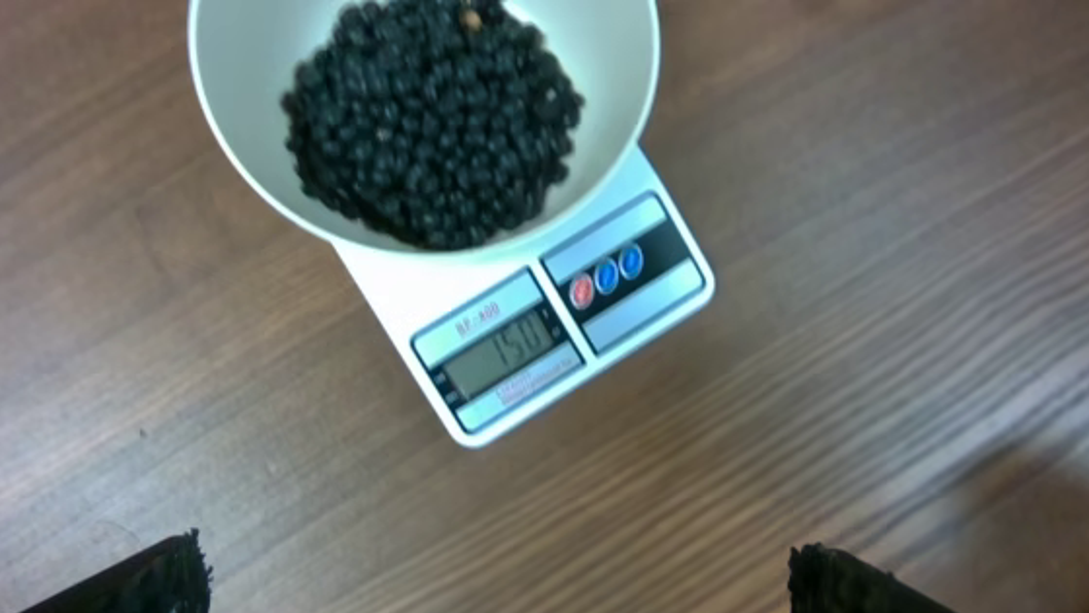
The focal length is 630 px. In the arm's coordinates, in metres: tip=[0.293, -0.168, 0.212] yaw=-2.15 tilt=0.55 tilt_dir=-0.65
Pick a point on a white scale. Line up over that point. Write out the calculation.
White scale: pixel (510, 329)
Spot straight below the gripper: (492, 458)
Error right in the image: about 0.008 m
Error up in the image: about 0.063 m
Image right, in the arm's axes = (cos(yaw), sin(yaw)) = (cos(-2.15), sin(-2.15)) = (-0.547, -0.837)
Image up, in the arm's axes = (-sin(yaw), cos(yaw)) = (0.837, -0.547)
Move = error right * image right + error up * image up = 0.008 * (-0.547, -0.837) + 0.063 * (0.837, -0.547) = (0.048, -0.041) m
Target = tip + move = (0.293, -0.168) + (0.048, -0.041) = (0.341, -0.209) m
Distance to move = sqrt(0.048^2 + (-0.041)^2) = 0.063 m
Lined up before moving (within 0.02 m)? 0.063 >= 0.02, so no
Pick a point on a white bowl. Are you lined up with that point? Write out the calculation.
White bowl: pixel (255, 37)
Spot straight below the gripper: (492, 458)
Error right in the image: about -0.098 m
Error up in the image: about 0.171 m
Image right, in the arm's axes = (cos(yaw), sin(yaw)) = (cos(-2.15), sin(-2.15)) = (-0.547, -0.837)
Image up, in the arm's axes = (-sin(yaw), cos(yaw)) = (0.837, -0.547)
Move = error right * image right + error up * image up = -0.098 * (-0.547, -0.837) + 0.171 * (0.837, -0.547) = (0.197, -0.012) m
Target = tip + move = (0.293, -0.168) + (0.197, -0.012) = (0.490, -0.180) m
Distance to move = sqrt(0.197^2 + (-0.012)^2) = 0.197 m
Lined up (within 0.02 m)? 0.197 >= 0.02, so no
